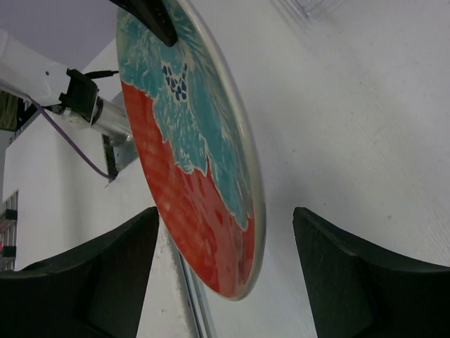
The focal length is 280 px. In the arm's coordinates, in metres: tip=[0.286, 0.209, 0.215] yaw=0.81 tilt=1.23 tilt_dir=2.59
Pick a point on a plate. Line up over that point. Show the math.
Plate: pixel (185, 107)
Going straight down, the gripper lands at: (233, 216)
Error right in the picture ≈ -0.035 m
Error up in the picture ≈ 0.080 m
Picture right, in the arm's axes = (cos(yaw), sin(yaw)) = (cos(0.81), sin(0.81)) = (0.689, 0.724)
Picture up, in the arm's axes = (-sin(yaw), cos(yaw)) = (-0.724, 0.689)
Move = error right * picture right + error up * picture up = -0.035 * (0.689, 0.724) + 0.080 * (-0.724, 0.689) = (-0.082, 0.030) m
Goal = tip + move = (0.286, 0.209) + (-0.082, 0.030) = (0.204, 0.239) m
Distance to move = sqrt((-0.082)^2 + 0.030^2) = 0.087 m
Lined up before moving (within 0.02 m)? 0.087 >= 0.02, so no
